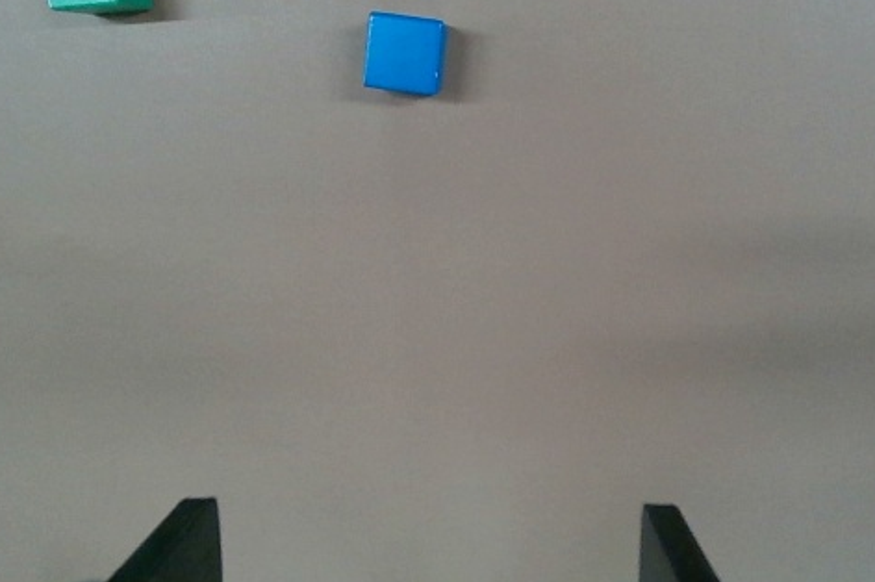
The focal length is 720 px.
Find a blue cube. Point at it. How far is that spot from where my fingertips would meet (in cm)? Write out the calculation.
Where the fingertips would meet: at (437, 521), depth: about 16.4 cm
Blue cube: at (403, 52), depth: about 48.6 cm
Forward = object depth - fingertip depth = 48.6 - 16.4 = 32.2 cm
Right of the fingertips: about -4.5 cm
Down from the fingertips: about -20.1 cm
Straight-line distance = sqrt(forward^2 + right^2 + down^2) = sqrt(32.2^2 + (-4.5)^2 + (-20.1)^2) = 38.2 cm
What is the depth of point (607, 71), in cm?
52.9
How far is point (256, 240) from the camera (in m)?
0.574
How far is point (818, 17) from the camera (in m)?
0.513
